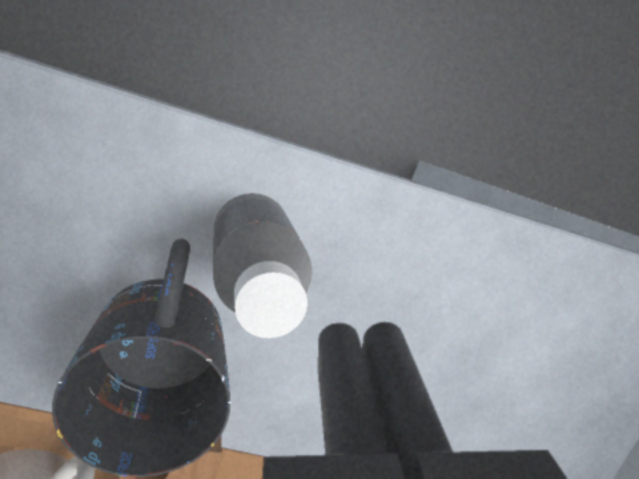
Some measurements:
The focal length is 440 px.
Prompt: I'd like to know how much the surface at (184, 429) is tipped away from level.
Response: 88 degrees.

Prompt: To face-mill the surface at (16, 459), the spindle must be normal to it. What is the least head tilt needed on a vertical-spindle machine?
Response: 81 degrees.

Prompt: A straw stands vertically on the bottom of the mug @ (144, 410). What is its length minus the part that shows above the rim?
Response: 2.7 inches.

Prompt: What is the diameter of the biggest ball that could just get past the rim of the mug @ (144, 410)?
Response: 3.3 inches.

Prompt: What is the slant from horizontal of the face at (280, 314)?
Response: 0 degrees.

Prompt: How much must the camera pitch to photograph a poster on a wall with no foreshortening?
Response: 67 degrees.

